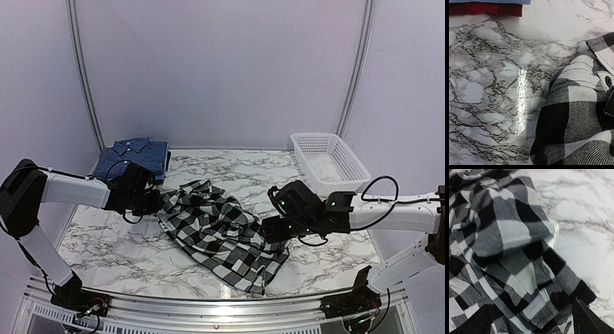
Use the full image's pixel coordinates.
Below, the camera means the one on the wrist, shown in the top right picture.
[request] Say the depth of the point at 503,45.
Options: 249mm | 150mm | 90mm
[reply] 150mm
[request] Taking 380mm as the threshold, is the point at 592,8 beyond it from the camera?
Options: No | Yes
[reply] No
[request] 200mm — is the point at 576,90 closer than that to the camera?
Options: No | Yes
[reply] Yes
[request] From where the camera sits, does the point at 607,93 lie nearer than the point at 571,136?
Options: Yes | No
[reply] No
